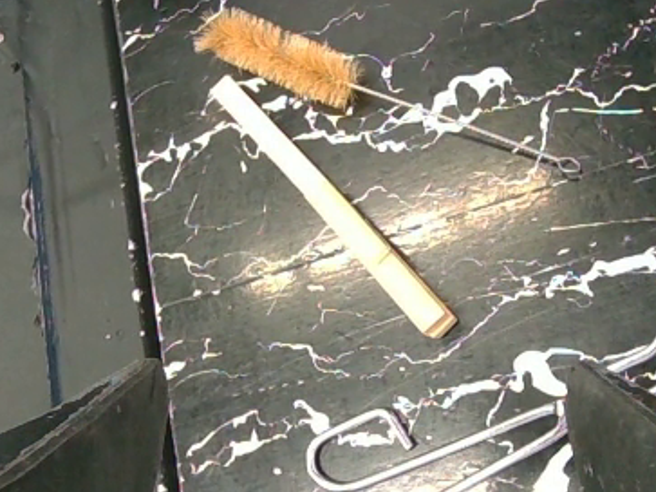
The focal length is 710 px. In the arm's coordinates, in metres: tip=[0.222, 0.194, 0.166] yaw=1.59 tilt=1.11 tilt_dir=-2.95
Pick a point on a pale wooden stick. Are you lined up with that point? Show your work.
Pale wooden stick: pixel (329, 207)
Spot straight below the gripper: (494, 408)
Error right in the picture ≈ -0.068 m
Error up in the picture ≈ 0.090 m
Picture right, in the arm's axes = (cos(yaw), sin(yaw)) = (cos(1.59), sin(1.59)) = (-0.019, 1.000)
Picture up, in the arm's axes = (-sin(yaw), cos(yaw)) = (-1.000, -0.019)
Move = error right × picture right + error up × picture up = -0.068 × (-0.019, 1.000) + 0.090 × (-1.000, -0.019) = (-0.089, -0.070) m
Target = tip + move = (0.222, 0.194) + (-0.089, -0.070) = (0.133, 0.124) m
Distance to move = √((-0.089)² + (-0.070)²) = 0.113 m
Lined up (within 0.02 m)? 0.113 ≥ 0.02, so no
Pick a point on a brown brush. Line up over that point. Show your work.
Brown brush: pixel (281, 56)
Spot straight below the gripper: (494, 408)
Error right in the picture ≈ -0.093 m
Error up in the picture ≈ 0.169 m
Picture right, in the arm's axes = (cos(yaw), sin(yaw)) = (cos(1.59), sin(1.59)) = (-0.019, 1.000)
Picture up, in the arm's axes = (-sin(yaw), cos(yaw)) = (-1.000, -0.019)
Move = error right × picture right + error up × picture up = -0.093 × (-0.019, 1.000) + 0.169 × (-1.000, -0.019) = (-0.167, -0.096) m
Target = tip + move = (0.222, 0.194) + (-0.167, -0.096) = (0.055, 0.098) m
Distance to move = √((-0.167)² + (-0.096)²) = 0.193 m
Lined up already (within 0.02 m)? 0.193 ≥ 0.02, so no
